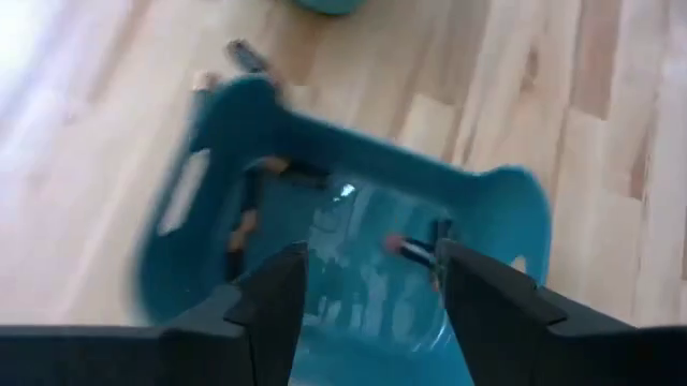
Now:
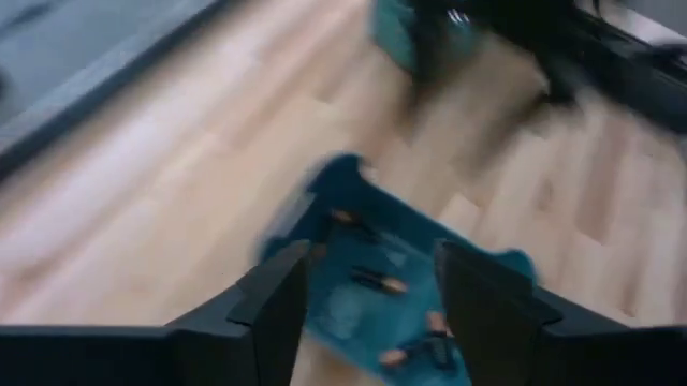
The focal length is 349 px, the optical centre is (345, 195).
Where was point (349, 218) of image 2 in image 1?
[283, 164]
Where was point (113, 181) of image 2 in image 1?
out of view
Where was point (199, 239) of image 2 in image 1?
[80, 247]
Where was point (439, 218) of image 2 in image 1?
[402, 136]
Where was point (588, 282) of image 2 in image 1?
[591, 170]
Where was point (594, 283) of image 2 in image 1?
[598, 169]
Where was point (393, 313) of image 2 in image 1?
[365, 273]
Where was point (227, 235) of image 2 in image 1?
[118, 230]
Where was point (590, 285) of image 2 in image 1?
[594, 173]
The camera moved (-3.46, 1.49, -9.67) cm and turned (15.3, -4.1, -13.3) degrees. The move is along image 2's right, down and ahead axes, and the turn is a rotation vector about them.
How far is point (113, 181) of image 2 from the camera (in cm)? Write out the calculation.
Same point in image 1: out of view, so can't triangulate
Depth by eye ≈ 34.0 cm
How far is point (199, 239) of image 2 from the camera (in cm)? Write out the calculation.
Same point in image 1: (80, 247)
Lens distortion: small
Without the rotation = (80, 247) rotated by (-15.3, 4.1, 13.3) degrees = (89, 280)
Disparity in x = 89 - 199 = -110 px
Pixels from centre = 89 - 345 = -256 px
Depth = (focal length × move right - pixels from centre × move ahead) / disparity = (349 × (-3.46) - (-256) × (-9.67)) / (-110) = (-1207.54 - 2475.52) / (-110) = -3683.06 / (-110) = 33.5 cm
